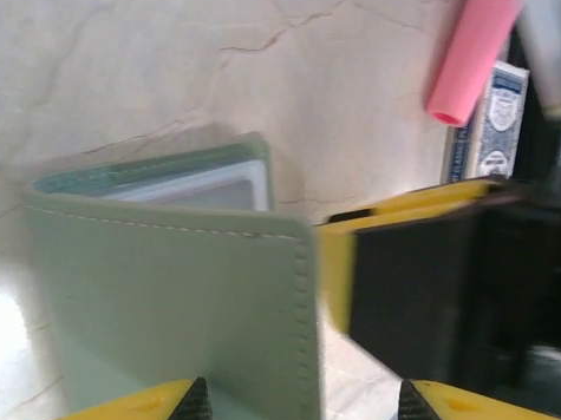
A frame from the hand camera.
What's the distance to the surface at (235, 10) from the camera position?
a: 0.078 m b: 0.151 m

b: 0.151 m

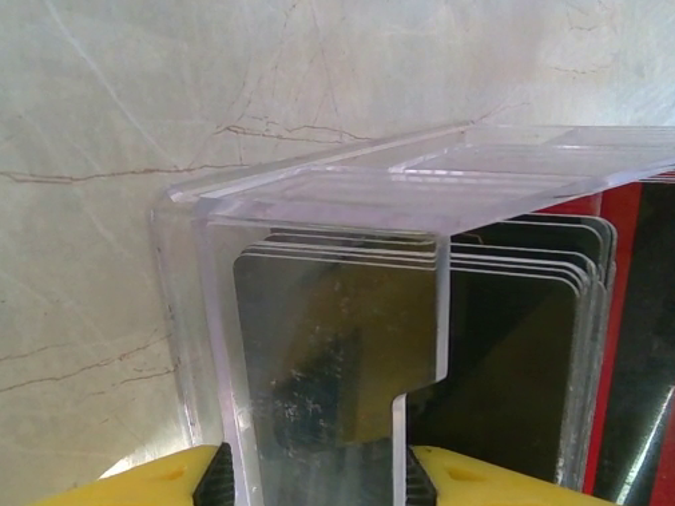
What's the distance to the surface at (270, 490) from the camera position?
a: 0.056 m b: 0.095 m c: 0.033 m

b: 0.095 m

